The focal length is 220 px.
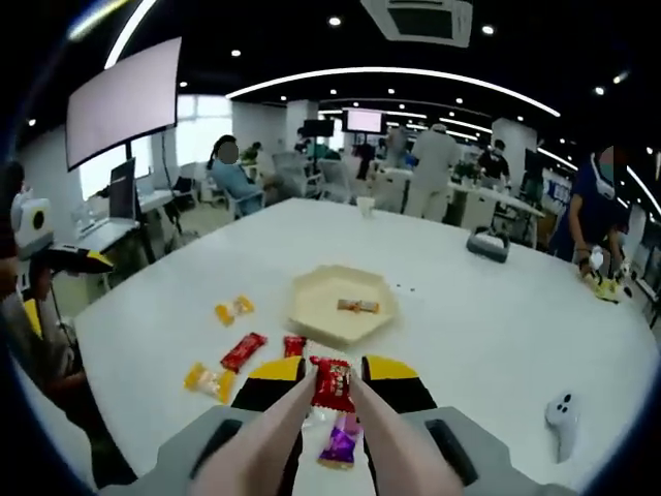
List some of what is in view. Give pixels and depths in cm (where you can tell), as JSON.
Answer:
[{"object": "white controller", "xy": [559, 414]}, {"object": "white table", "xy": [485, 310], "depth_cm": 40.6}, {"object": "cream hexagonal tray", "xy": [336, 303], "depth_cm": 42.9}, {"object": "purple packet", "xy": [340, 442], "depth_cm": 18.2}]

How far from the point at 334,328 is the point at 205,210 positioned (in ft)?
14.095

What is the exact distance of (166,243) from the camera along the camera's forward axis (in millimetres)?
2083

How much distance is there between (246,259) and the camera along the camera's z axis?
573 mm

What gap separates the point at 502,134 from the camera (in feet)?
11.618

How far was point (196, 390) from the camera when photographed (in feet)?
0.755

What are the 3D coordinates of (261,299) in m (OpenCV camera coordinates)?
(-0.152, 0.090, 0.434)

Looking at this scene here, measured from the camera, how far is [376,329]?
374 mm

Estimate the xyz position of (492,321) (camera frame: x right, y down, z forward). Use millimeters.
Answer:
(344, 144, 372)

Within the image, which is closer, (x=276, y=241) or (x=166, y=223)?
(x=276, y=241)

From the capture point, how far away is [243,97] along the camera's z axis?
4390 millimetres

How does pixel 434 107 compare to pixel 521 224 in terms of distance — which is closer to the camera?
pixel 521 224

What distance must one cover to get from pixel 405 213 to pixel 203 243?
85.75 inches

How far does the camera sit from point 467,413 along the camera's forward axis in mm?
208

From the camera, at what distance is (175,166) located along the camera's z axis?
353.9 centimetres

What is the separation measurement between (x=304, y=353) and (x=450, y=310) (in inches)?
12.39

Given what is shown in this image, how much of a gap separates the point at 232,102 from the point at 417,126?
5270 millimetres

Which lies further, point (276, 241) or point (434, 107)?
point (434, 107)
